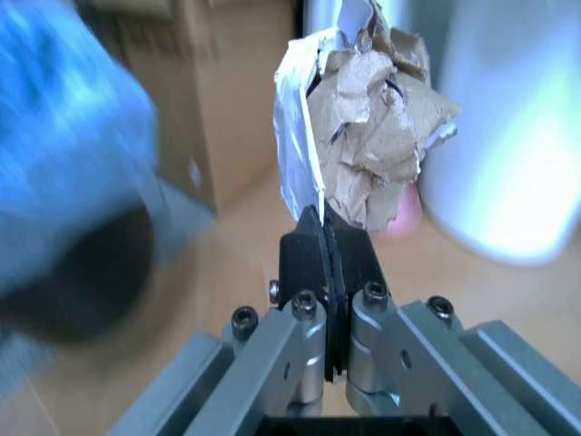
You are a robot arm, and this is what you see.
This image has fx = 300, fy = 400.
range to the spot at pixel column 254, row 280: 58.9 cm
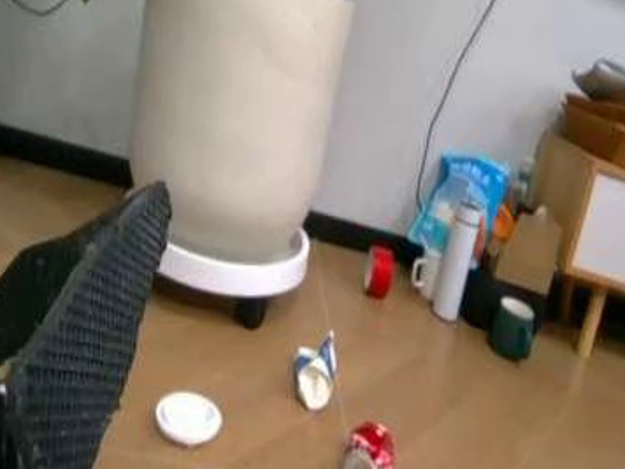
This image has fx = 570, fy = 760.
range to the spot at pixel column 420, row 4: 148.9 cm
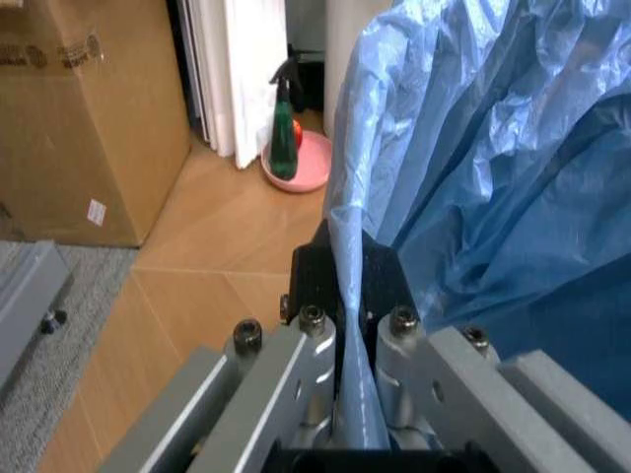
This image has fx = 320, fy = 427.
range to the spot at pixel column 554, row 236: 20.1 cm
